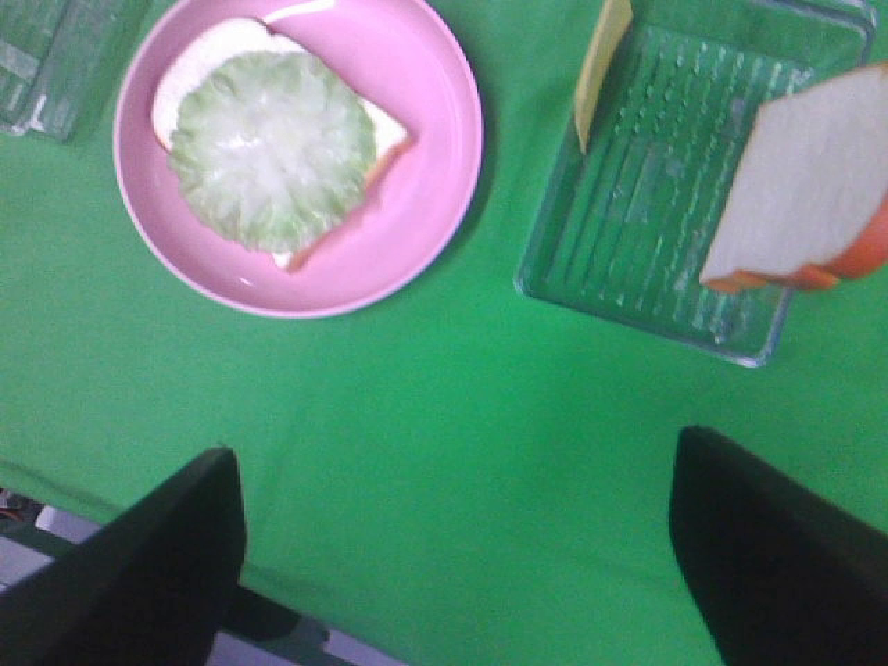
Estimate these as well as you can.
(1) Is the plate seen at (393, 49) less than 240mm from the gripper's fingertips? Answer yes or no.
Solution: No.
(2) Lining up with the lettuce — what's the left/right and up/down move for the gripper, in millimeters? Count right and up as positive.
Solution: -90, 12
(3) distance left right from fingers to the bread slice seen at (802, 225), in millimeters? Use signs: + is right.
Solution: 162
